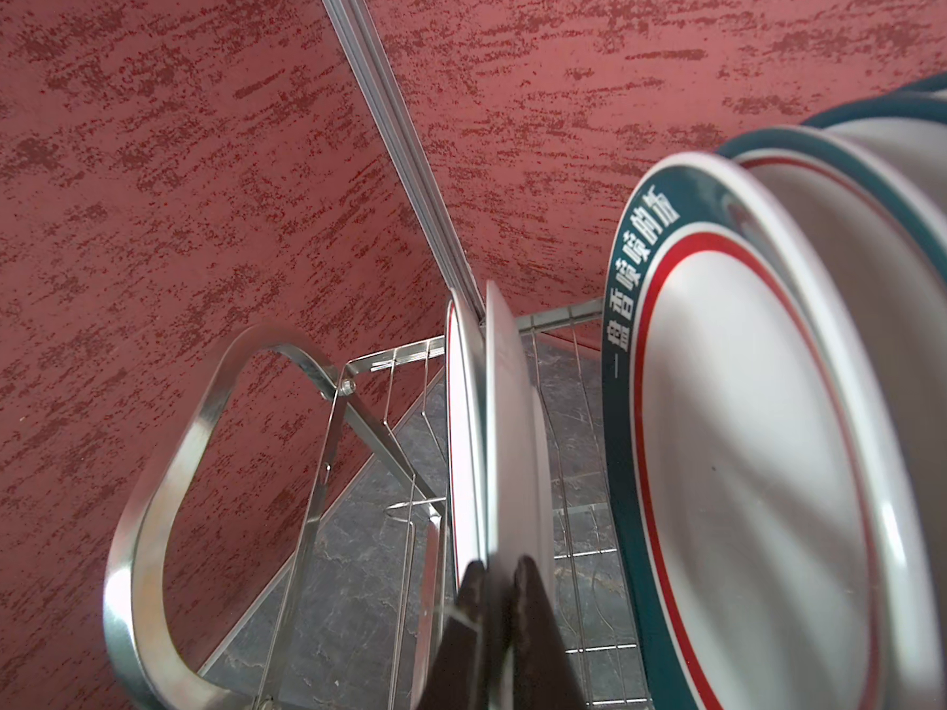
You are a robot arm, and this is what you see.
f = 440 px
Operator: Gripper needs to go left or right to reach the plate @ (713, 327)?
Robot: right
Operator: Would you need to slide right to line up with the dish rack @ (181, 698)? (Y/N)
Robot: N
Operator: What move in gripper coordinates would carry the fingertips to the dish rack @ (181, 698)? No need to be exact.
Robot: left: 11 cm, then down: 9 cm, then forward: 2 cm
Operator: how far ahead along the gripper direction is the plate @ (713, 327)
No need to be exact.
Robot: 7 cm
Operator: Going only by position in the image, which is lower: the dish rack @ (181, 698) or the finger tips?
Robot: the dish rack @ (181, 698)
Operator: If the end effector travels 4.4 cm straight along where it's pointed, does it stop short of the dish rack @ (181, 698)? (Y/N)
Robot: N
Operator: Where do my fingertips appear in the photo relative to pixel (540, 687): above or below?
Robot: above
